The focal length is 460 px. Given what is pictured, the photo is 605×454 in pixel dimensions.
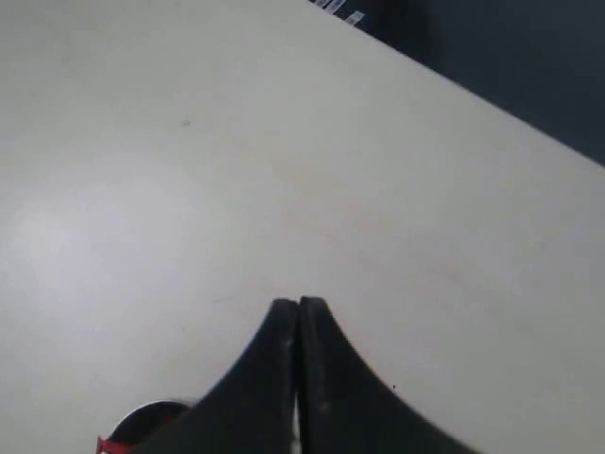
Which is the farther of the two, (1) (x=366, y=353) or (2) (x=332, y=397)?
(1) (x=366, y=353)

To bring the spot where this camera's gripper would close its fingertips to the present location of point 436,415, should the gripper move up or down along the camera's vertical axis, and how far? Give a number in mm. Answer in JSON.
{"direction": "down", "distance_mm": 112}

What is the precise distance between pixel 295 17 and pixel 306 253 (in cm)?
26.7

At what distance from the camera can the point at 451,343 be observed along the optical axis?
0.345 m

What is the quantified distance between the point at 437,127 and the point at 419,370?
0.707ft

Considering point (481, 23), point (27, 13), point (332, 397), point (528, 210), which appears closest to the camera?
point (332, 397)

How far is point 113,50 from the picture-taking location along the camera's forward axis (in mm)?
490

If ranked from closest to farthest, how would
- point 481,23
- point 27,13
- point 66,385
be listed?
point 66,385 → point 27,13 → point 481,23

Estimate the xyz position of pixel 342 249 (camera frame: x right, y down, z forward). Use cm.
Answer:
(3.4, 3.5, 38.1)

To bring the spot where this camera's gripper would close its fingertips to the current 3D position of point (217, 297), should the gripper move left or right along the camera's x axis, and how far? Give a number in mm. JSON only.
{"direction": "left", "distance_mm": 65}

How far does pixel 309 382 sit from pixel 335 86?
404mm

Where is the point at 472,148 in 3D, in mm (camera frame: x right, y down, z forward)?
(153, -52, 417)

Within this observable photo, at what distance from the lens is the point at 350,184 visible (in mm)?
407

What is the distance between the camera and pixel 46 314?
36.8cm

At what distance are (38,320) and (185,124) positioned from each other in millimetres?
207

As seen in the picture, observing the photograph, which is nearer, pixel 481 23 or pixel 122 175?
pixel 122 175

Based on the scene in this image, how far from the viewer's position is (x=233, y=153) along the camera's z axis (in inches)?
16.79

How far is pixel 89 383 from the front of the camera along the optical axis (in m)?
0.344

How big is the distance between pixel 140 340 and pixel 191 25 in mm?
329

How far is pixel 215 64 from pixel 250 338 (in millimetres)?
277

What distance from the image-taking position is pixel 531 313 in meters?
0.352

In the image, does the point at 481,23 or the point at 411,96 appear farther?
the point at 481,23

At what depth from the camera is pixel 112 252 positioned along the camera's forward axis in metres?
0.389

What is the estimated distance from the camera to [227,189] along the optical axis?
41.0 centimetres

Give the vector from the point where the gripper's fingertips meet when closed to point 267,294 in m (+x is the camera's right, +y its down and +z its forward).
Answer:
(-0.026, 0.037, 0.247)

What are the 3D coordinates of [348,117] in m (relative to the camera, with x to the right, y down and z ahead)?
(0.045, -0.084, 0.438)

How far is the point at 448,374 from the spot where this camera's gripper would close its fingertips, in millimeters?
256
